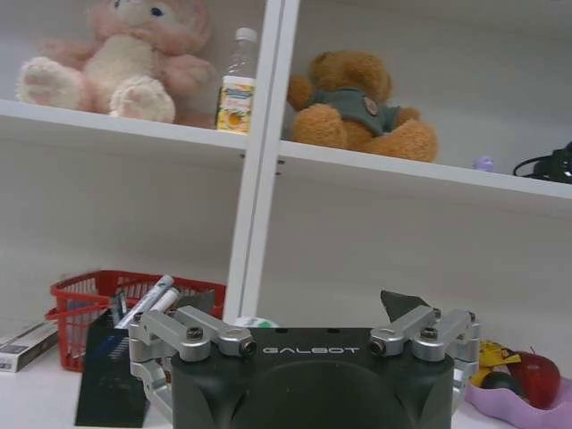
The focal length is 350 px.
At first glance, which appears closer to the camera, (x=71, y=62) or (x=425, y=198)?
(x=71, y=62)

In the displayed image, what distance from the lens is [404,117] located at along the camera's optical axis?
22.18 inches

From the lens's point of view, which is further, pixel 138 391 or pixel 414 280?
pixel 414 280

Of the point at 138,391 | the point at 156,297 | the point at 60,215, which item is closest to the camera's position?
the point at 138,391

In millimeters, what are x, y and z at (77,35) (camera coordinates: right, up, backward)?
(-376, 334, -634)

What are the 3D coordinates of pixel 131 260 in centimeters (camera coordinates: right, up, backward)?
(-27.9, -7.9, -64.3)

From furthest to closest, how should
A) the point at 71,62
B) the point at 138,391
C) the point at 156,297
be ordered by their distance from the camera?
1. the point at 71,62
2. the point at 156,297
3. the point at 138,391

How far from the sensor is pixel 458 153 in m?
0.668

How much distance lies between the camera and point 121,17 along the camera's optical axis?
1.694ft

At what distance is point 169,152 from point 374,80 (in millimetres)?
337

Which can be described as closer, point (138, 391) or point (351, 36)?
point (138, 391)

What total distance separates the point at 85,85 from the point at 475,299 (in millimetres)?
756

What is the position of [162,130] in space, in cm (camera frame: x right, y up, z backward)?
(-14.1, 10.3, -40.9)

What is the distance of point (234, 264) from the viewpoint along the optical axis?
416 mm

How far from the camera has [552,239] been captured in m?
0.683

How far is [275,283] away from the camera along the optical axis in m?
0.661

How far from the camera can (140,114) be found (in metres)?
0.435

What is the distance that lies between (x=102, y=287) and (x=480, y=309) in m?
0.708

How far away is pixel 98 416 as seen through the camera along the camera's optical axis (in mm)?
378

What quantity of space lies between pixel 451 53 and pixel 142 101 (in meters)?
0.576

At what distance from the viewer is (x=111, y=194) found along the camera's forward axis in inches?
25.20

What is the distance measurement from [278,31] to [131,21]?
252 millimetres

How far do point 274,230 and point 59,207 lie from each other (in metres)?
0.398
